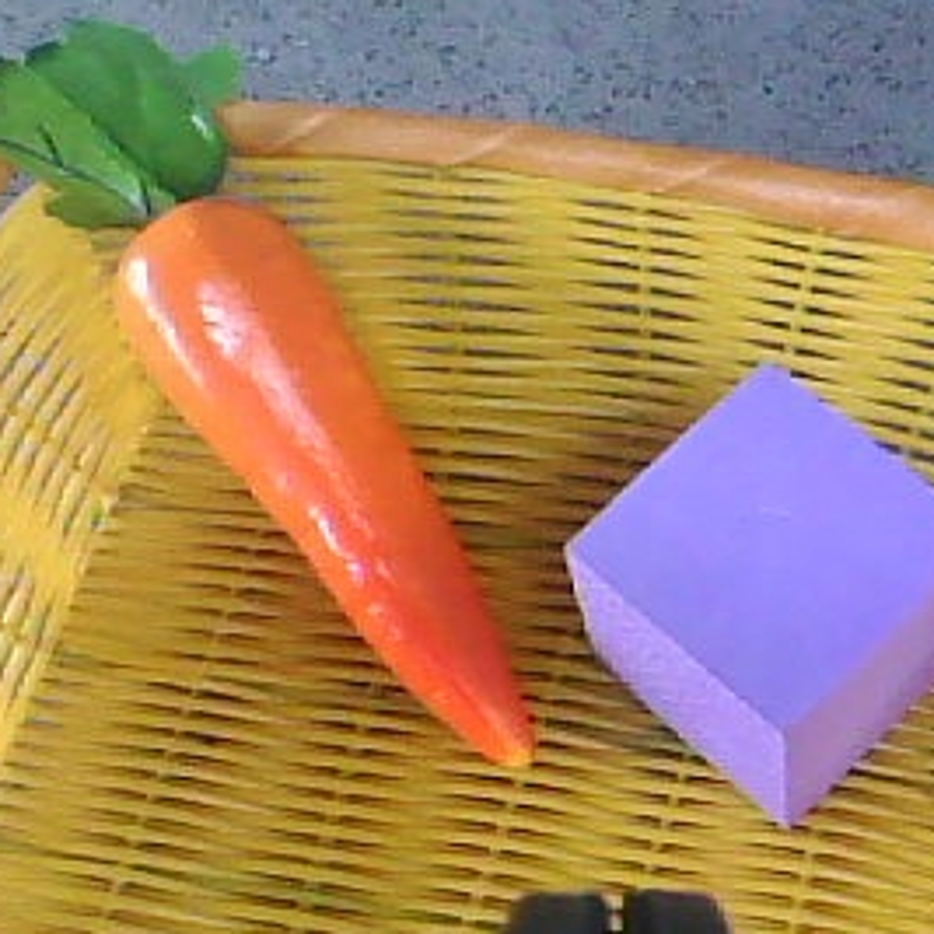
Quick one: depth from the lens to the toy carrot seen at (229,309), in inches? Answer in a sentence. The estimated depth of the toy carrot seen at (229,309) from the camera is 14.3 in.
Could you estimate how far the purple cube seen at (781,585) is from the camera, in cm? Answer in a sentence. The distance from the camera to the purple cube seen at (781,585) is 33.2 cm.
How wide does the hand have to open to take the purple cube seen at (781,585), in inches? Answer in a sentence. The width across the purple cube seen at (781,585) works out to 3.0 in.
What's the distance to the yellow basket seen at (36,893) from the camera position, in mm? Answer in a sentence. From the lens, the yellow basket seen at (36,893) is about 378 mm away.
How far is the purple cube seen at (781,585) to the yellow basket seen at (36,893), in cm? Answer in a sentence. The segment joining the purple cube seen at (781,585) and the yellow basket seen at (36,893) has a length of 17.8 cm.
